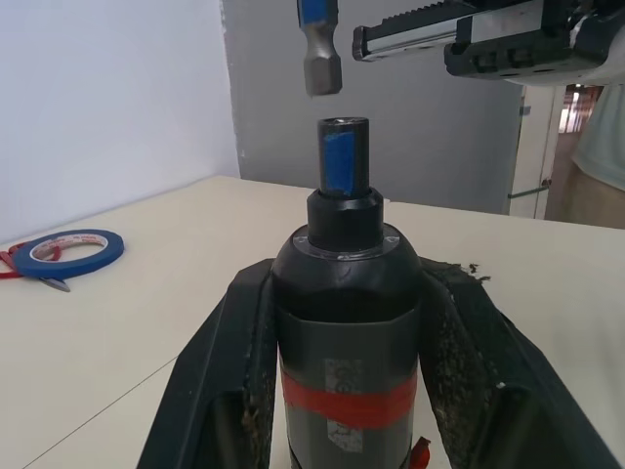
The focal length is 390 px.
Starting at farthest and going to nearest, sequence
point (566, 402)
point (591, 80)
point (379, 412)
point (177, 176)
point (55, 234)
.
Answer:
point (177, 176), point (55, 234), point (591, 80), point (379, 412), point (566, 402)

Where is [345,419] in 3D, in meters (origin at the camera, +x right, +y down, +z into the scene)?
(0.007, 0.040, 0.084)

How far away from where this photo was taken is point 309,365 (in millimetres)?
82

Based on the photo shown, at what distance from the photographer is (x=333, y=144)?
74 millimetres

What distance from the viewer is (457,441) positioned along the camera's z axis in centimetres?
6.8

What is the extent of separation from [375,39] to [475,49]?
0.04 metres

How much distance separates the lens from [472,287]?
0.07 metres

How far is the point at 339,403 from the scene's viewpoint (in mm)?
83

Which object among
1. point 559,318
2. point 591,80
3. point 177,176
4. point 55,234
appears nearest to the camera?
point 591,80

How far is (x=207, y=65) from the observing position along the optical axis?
0.75 meters

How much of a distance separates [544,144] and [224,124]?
86.1 cm

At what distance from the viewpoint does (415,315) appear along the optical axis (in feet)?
0.26

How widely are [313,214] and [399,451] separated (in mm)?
63

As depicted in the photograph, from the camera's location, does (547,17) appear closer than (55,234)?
Yes

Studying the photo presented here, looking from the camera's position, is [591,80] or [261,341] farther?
[591,80]

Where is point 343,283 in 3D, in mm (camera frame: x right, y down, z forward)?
(6, 9, 74)

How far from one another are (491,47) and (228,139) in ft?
2.51

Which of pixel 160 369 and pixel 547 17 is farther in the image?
pixel 160 369

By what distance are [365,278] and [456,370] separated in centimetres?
2.3

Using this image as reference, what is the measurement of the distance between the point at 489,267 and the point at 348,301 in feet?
1.15

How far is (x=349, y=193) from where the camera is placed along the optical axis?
0.08 metres

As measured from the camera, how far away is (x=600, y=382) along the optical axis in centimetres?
23.7

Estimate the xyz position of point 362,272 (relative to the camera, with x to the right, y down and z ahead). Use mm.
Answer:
(10, 7, 74)
